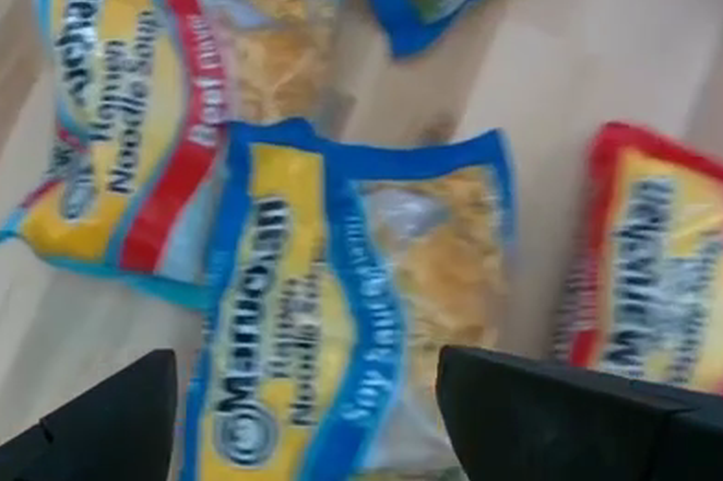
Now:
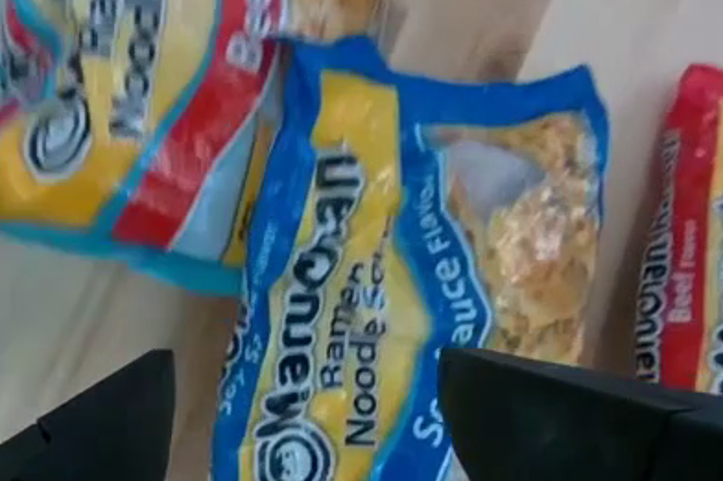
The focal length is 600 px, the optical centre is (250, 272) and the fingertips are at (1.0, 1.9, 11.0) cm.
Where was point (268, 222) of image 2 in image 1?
[220, 250]
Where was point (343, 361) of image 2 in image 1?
[286, 357]
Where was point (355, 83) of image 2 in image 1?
[283, 151]
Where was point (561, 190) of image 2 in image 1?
[468, 225]
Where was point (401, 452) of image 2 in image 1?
[334, 431]
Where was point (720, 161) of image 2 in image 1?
[618, 197]
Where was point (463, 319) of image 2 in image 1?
[385, 325]
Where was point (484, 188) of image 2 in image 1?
[400, 225]
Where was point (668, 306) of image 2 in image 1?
[578, 317]
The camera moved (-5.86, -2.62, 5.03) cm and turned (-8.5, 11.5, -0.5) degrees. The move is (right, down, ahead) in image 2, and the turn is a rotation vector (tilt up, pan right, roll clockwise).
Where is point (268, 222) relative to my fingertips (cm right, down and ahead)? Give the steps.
Match in image 1: (220, 250)
Lens distortion: small
Corrected for the turn = (220, 250) rotated by (8.5, -11.5, 0.5) degrees = (95, 156)
Disparity in x = 95 − 268 = -173 px
Pixels from centre = 95 − 250 = -155 px
Depth = (focal length × move right − pixels from centre × move ahead) / disparity = (600 × (-5.86) − (-155) × 5.03) / (-173) = (-3516 − (-779.65)) / (-173) = -2736.35 / (-173) = 15.8 cm
Right of the camera = (x − centre x) × depth / focal length = (268 − 250) × 15.8 / 600 = 0.5 cm
Down from the camera = (y − centre y) × depth / focal length = (222 − 272) × 15.8 / 600 = -1.3 cm
Offset = (right, down, depth) − fingertips = (0.5, -1.3, 15.8) − (1.0, 1.9, 11.0) = (-0.5, -3.2, 4.8) cm
Between the fingers? no
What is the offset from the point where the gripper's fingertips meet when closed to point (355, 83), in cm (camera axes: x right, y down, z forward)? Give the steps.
Match in image 1: (283, 151)
Lens distortion: small
Corrected for the turn = (283, 151) rotated by (8.5, -11.5, 0.5) degrees = (162, 53)
Disparity in x = 162 − 355 = -193 px
Pixels from centre = 162 − 250 = -88 px
Depth = (focal length × move right − pixels from centre × move ahead) / disparity = (600 × (-5.86) − (-88) × 5.03) / (-193) = (-3516 − (-442.64)) / (-193) = -3073.36 / (-193) = 15.9 cm
Right of the camera = (x − centre x) × depth / focal length = (355 − 250) × 15.9 / 600 = 2.8 cm
Down from the camera = (y − centre y) × depth / focal length = (83 − 272) × 15.9 / 600 = -5.0 cm
Offset = (right, down, depth) − fingertips = (2.8, -5.0, 15.9) − (1.0, 1.9, 11.0) = (1.8, -6.9, 4.9) cm
Between the fingers? no
